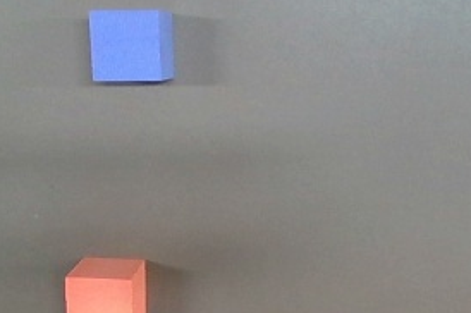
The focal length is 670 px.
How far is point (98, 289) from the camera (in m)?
0.610
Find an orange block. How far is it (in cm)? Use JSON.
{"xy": [105, 298], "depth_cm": 61.1}
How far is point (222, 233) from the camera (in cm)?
66.2
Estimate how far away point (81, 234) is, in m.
0.664
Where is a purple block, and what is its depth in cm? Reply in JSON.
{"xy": [129, 45], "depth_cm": 56.6}
